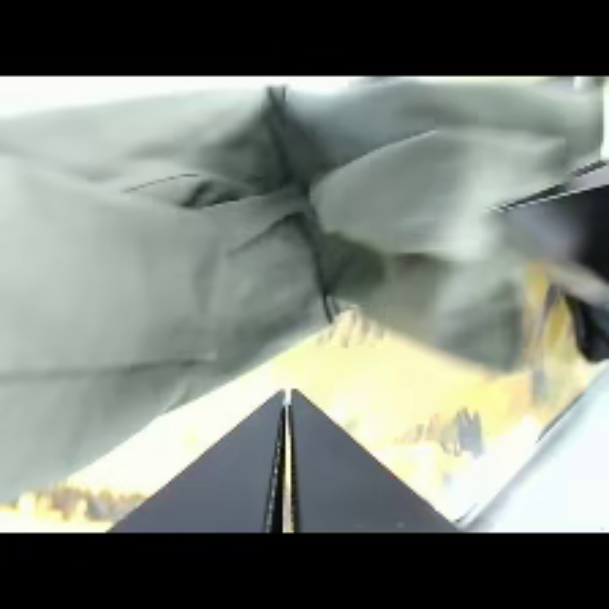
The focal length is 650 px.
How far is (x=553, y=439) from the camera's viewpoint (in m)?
0.79

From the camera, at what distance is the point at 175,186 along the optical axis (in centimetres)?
44.3

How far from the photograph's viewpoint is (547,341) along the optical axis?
2.581 feet

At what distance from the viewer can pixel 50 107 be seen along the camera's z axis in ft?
1.32

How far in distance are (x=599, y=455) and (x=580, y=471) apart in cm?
5.6

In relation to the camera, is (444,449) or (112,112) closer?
(112,112)

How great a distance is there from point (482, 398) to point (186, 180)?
1.347 ft

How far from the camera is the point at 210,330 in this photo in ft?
1.50

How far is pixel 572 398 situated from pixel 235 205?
0.56m

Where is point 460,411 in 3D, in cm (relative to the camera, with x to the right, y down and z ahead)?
(18.1, 9.9, 66.6)

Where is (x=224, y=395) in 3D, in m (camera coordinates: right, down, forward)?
(-0.044, 0.059, 0.478)

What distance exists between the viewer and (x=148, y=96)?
17.35 inches

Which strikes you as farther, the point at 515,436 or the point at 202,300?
the point at 515,436

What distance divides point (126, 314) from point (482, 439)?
435mm

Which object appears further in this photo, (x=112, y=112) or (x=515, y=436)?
(x=515, y=436)

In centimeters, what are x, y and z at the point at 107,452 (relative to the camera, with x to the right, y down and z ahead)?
(-11.2, 8.8, 41.6)

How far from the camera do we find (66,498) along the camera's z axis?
1.312 feet

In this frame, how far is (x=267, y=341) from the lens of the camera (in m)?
0.49

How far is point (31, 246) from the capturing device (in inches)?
14.84

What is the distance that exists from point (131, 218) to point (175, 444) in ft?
0.51

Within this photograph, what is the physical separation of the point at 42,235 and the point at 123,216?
0.179ft
